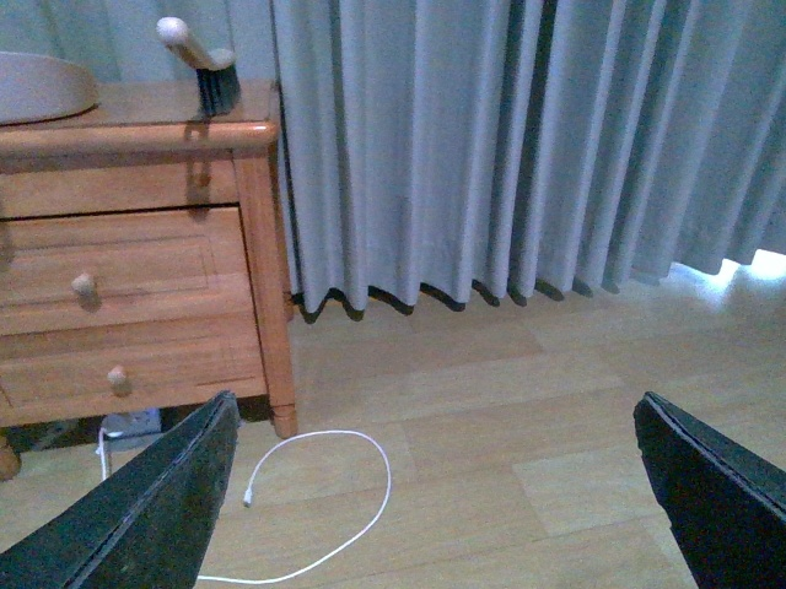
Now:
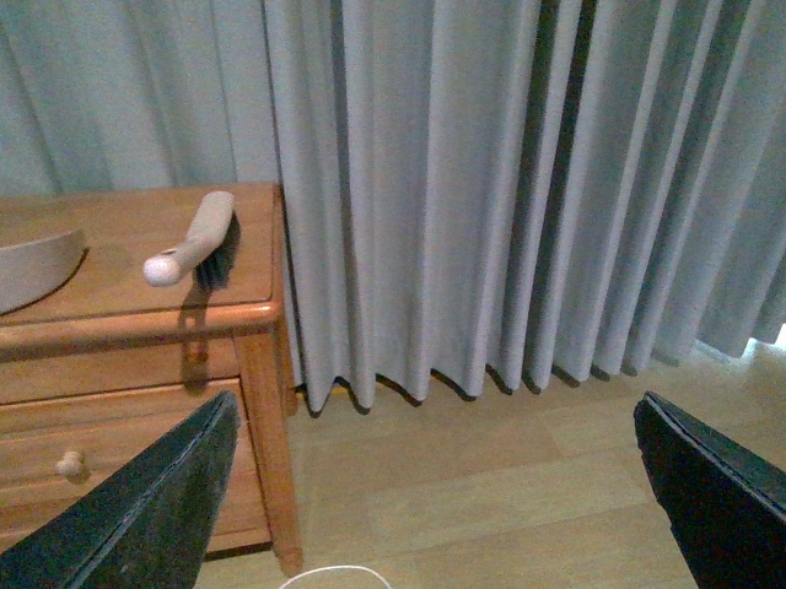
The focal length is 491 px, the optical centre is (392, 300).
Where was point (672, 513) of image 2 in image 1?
on the gripper
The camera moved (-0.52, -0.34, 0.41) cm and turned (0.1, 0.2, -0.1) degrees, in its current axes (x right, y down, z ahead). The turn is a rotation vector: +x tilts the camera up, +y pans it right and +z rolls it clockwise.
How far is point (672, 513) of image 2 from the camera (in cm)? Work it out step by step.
In image 1: it moves with the camera, so can't triangulate
Depth by eye: about 8.9 cm
